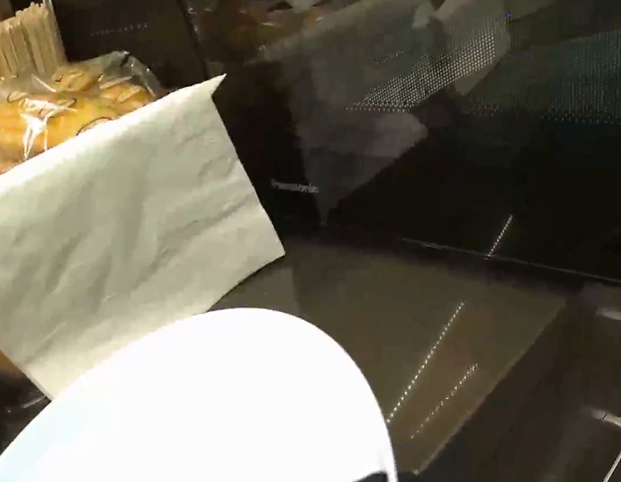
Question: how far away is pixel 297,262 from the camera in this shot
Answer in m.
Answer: 0.365 meters.

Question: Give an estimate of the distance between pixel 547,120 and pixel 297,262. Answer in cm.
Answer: 18.3 centimeters.

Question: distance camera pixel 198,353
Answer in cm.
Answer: 19.5 centimeters.

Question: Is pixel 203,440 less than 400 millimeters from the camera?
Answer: Yes.

